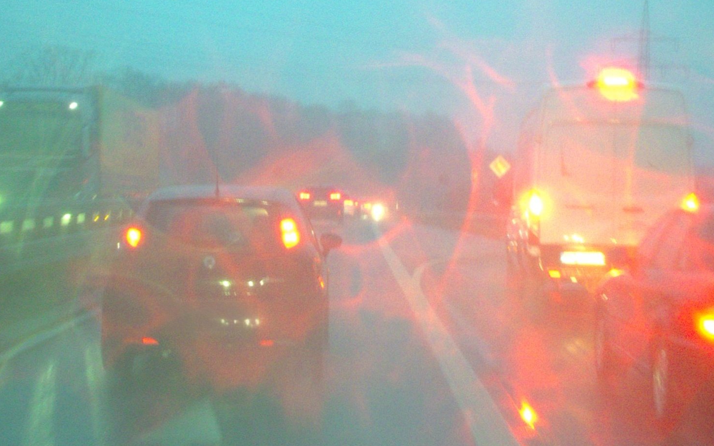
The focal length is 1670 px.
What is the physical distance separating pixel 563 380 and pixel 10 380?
364 inches

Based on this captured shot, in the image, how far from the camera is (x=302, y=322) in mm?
11077

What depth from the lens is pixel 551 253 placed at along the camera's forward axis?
62.2 feet

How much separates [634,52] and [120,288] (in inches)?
373

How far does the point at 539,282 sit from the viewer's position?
18.9m

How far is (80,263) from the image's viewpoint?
11048 millimetres

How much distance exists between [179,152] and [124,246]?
866mm

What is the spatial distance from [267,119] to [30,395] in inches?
93.1

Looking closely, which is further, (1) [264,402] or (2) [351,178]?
(2) [351,178]

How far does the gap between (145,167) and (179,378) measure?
4.66ft

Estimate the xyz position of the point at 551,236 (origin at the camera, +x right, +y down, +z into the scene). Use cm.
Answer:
(222, 16, 1908)

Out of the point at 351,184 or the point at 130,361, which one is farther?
the point at 351,184

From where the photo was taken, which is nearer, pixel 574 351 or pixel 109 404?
pixel 109 404

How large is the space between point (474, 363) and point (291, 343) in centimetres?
283

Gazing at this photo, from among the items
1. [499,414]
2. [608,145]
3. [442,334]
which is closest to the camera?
[499,414]

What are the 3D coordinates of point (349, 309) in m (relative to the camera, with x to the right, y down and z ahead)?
(-0.05, 0.59, 11.32)

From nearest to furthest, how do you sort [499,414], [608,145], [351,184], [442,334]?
1. [499,414]
2. [442,334]
3. [608,145]
4. [351,184]

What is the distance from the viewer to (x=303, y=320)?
11087 millimetres

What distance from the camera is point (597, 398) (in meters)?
18.9

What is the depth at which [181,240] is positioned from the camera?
36.6 ft

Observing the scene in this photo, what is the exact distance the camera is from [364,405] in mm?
10883

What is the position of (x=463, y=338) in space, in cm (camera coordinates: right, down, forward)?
(103, 110, 1607)

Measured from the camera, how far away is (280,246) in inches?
442
